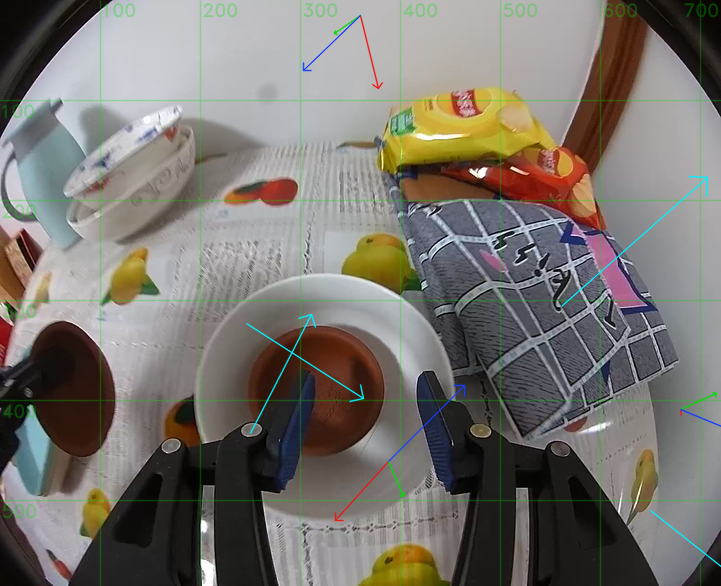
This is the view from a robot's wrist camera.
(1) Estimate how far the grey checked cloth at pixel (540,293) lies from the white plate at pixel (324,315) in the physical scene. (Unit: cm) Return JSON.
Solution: {"result_cm": 16.0}
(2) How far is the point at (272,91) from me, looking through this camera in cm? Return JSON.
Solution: {"result_cm": 26.5}
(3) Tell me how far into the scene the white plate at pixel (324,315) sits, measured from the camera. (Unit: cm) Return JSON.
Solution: {"result_cm": 15.5}
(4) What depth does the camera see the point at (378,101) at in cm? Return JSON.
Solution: {"result_cm": 29.8}
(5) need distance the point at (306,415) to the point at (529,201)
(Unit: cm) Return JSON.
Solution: {"result_cm": 29.8}
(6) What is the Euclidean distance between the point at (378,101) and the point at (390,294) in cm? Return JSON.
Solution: {"result_cm": 31.2}
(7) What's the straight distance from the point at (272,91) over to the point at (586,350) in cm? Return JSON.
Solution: {"result_cm": 43.9}
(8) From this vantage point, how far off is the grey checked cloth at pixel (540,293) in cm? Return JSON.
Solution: {"result_cm": 18.2}
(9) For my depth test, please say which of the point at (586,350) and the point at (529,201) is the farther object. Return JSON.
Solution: {"result": "point at (529,201)"}
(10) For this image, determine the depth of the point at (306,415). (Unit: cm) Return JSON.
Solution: {"result_cm": 9.4}
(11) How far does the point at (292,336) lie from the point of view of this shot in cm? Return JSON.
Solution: {"result_cm": 14.7}
